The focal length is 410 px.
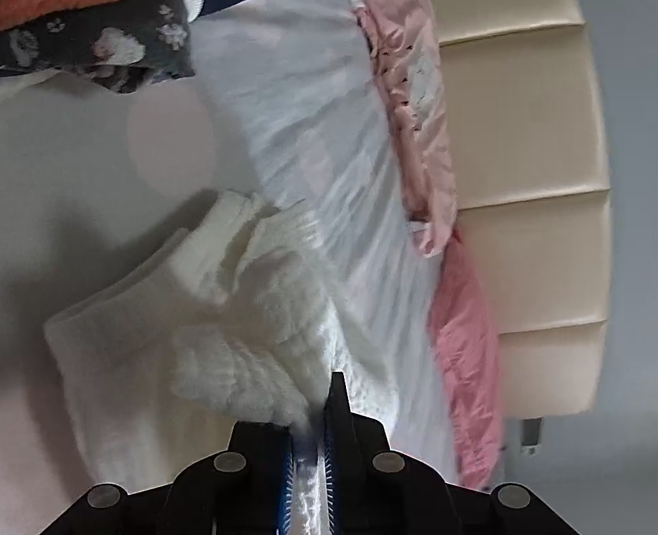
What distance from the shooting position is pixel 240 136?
27.3 centimetres

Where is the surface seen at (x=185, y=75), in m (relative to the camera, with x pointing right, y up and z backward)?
(-0.057, 0.078, -0.145)

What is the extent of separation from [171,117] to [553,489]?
7.687ft

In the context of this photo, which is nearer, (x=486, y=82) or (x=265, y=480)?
(x=265, y=480)

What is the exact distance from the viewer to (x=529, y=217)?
3.545ft

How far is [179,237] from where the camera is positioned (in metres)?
0.199

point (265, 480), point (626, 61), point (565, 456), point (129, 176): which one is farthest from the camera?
point (565, 456)

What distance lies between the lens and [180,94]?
8.54 inches

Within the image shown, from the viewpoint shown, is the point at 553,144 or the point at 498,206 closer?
the point at 553,144

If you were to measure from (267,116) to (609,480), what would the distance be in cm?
238.9

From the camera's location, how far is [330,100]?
444 millimetres

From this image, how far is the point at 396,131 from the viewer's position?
708 millimetres

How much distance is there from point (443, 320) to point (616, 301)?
2.767 feet

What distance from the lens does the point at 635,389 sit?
1325mm

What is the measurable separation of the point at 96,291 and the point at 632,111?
4.263 ft

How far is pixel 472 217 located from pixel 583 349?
0.658 meters

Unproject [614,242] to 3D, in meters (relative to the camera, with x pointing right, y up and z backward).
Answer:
(0.922, 0.083, -1.080)

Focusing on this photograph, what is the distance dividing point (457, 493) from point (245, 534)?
4.2 cm

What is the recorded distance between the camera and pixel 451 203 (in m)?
0.907

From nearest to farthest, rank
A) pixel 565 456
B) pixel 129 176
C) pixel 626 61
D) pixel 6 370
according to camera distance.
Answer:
pixel 6 370
pixel 129 176
pixel 626 61
pixel 565 456

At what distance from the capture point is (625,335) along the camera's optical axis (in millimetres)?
1229

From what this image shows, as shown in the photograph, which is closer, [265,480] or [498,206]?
[265,480]

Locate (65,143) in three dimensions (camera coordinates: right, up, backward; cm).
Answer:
(-11.3, 5.4, -14.4)
